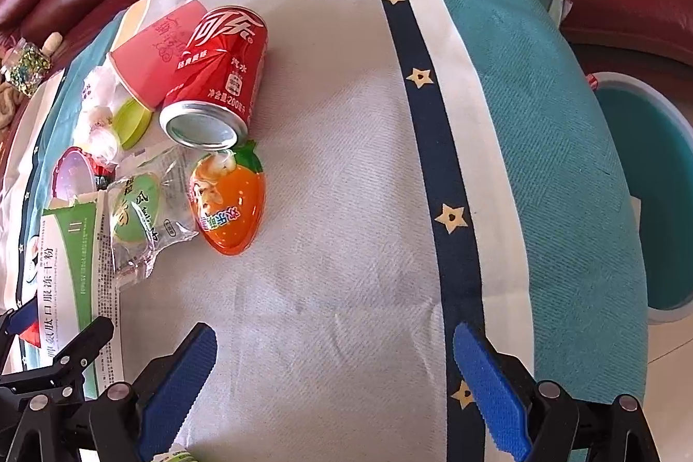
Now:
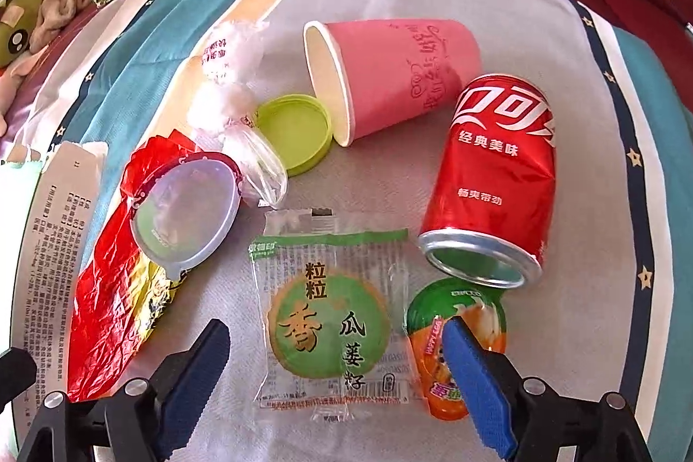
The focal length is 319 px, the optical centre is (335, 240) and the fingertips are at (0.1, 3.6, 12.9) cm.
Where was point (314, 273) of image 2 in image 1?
[129, 182]
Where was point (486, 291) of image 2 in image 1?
[231, 147]
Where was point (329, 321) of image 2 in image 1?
[131, 201]
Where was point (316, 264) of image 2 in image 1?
[131, 177]
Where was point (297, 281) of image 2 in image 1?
[122, 190]
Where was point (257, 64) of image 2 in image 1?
[110, 89]
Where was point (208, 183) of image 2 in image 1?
[86, 167]
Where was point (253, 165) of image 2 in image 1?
[104, 146]
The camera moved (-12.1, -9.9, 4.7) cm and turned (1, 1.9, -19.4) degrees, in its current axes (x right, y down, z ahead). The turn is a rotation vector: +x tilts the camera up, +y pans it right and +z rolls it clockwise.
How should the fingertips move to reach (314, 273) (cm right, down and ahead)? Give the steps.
Same point in image 1: (129, 182)
Lens distortion: too large to triangulate
Depth ≈ 13.8 cm
Right of the camera = (x - centre x) * depth / focal length = (314 - 335) * 13.8 / 319 = -0.9 cm
Down from the camera = (y - centre y) * depth / focal length = (273 - 240) * 13.8 / 319 = 1.4 cm
Offset = (right, down, depth) - fingertips = (-0.9, 1.4, 13.8) - (0.1, 3.6, 12.9) = (-1.0, -2.2, 0.9) cm
If I closed now, would that point be between the fingertips? no
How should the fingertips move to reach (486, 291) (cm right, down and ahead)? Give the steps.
Same point in image 1: (231, 147)
Lens distortion: too large to triangulate
Depth ≈ 14.0 cm
Right of the camera ≈ 7.2 cm
Down from the camera ≈ 2.5 cm
Offset = (right, down, depth) - fingertips = (7.2, 2.5, 14.0) - (0.1, 3.6, 12.9) = (7.1, -1.1, 1.1) cm
If I closed now, would that point be between the fingertips? no
